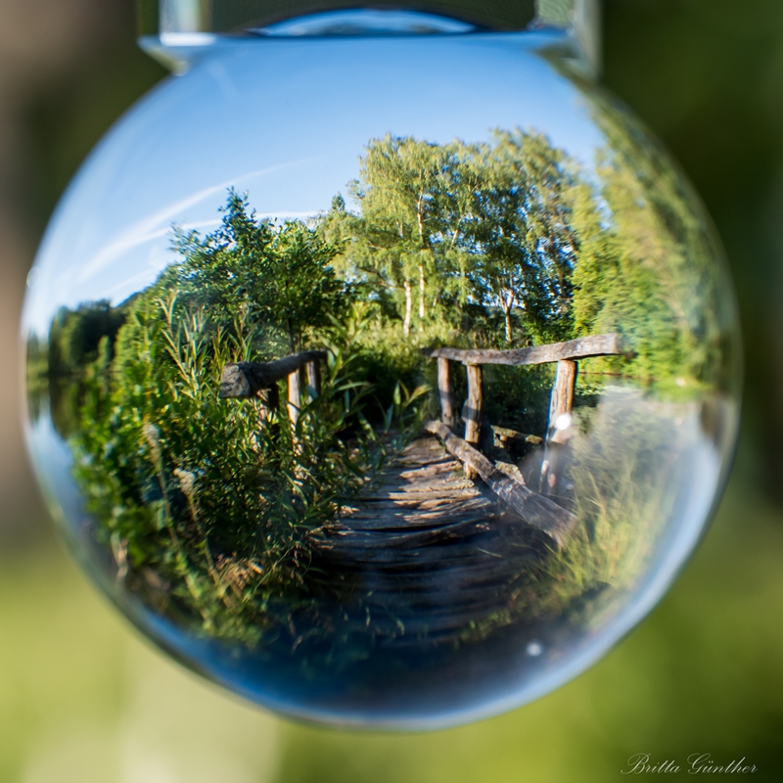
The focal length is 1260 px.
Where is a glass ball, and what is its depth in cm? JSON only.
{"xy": [380, 373], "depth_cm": 13.4}
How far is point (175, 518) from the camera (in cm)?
14.1
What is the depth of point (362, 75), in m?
0.14
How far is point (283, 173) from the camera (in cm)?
13.4
